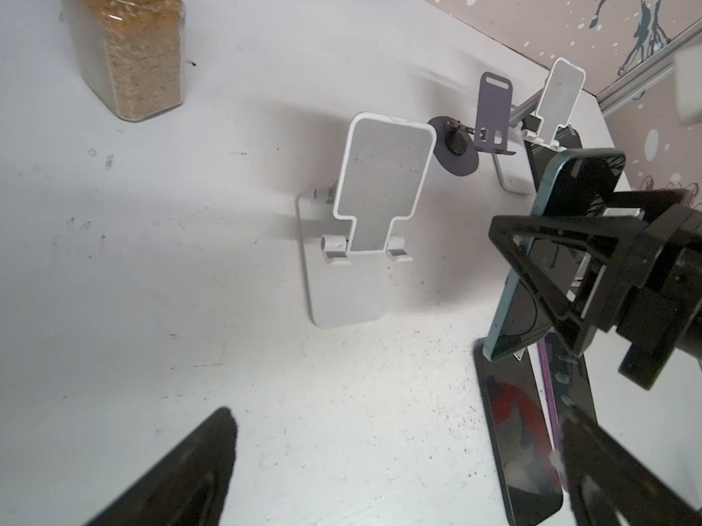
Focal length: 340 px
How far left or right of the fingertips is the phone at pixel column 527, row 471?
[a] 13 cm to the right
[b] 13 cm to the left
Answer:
[a] 13 cm to the right
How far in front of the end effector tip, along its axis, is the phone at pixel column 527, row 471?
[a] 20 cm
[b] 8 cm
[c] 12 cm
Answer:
[c] 12 cm
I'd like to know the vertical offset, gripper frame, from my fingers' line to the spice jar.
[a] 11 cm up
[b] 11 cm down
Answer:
[a] 11 cm up
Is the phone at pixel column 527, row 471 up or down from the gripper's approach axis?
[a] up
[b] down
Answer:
[b] down
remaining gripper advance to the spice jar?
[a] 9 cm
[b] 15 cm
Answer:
[b] 15 cm
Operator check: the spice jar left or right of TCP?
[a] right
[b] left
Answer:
[b] left
